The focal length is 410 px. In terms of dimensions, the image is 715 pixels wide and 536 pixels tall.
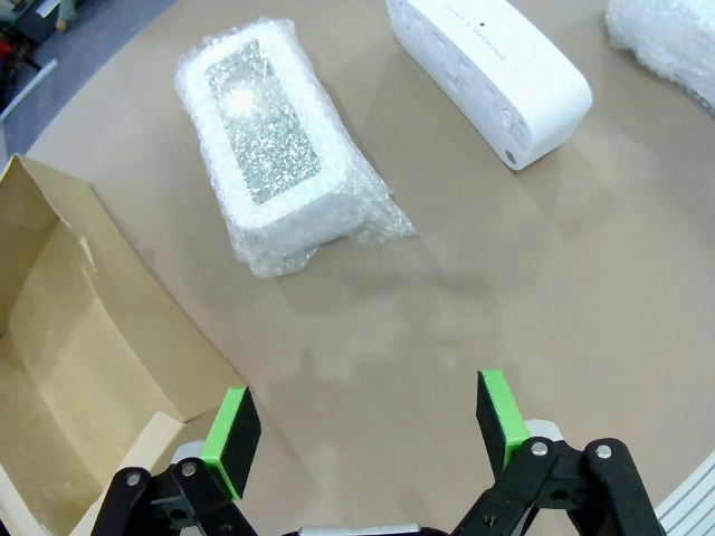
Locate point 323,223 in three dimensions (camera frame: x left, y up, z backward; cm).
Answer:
(2.0, 2.8, -21.9)

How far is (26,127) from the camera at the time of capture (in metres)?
1.542

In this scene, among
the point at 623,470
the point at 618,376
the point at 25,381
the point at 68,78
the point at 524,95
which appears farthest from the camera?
the point at 68,78

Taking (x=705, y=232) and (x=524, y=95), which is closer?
(x=524, y=95)

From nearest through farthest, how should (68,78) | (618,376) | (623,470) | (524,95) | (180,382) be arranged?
(623,470) < (524,95) < (180,382) < (618,376) < (68,78)

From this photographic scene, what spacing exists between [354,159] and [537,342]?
0.153m

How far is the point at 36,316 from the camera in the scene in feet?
0.961

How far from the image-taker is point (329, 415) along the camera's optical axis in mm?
247

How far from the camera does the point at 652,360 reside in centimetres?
21.6

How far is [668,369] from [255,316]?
28.4cm

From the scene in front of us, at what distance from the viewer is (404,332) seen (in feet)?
0.803

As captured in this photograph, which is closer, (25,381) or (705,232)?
(705,232)

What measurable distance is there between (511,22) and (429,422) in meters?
0.238

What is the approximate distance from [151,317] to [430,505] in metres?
0.212

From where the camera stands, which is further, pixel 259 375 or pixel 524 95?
pixel 259 375

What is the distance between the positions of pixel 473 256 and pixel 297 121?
131 millimetres

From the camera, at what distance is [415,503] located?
23.2 centimetres

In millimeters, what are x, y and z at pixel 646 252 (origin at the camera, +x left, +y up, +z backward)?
(-191, 14, -224)

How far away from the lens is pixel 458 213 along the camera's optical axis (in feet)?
0.809

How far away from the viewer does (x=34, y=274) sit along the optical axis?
29.7 centimetres

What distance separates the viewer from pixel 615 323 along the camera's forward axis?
22.4 centimetres

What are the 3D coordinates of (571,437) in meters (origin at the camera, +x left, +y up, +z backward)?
(-0.135, -0.104, -0.221)

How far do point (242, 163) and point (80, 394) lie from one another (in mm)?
246
